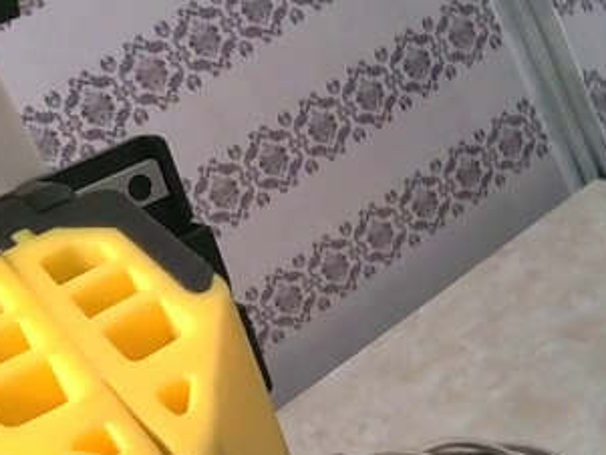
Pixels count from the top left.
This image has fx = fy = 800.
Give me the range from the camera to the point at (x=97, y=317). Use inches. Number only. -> 4.6
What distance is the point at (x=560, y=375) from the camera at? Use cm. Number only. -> 63.7
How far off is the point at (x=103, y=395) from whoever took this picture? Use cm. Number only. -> 10.3
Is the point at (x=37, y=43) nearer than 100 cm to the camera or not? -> Yes.
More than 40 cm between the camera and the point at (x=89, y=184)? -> No.
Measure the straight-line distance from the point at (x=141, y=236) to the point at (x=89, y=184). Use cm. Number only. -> 4.7
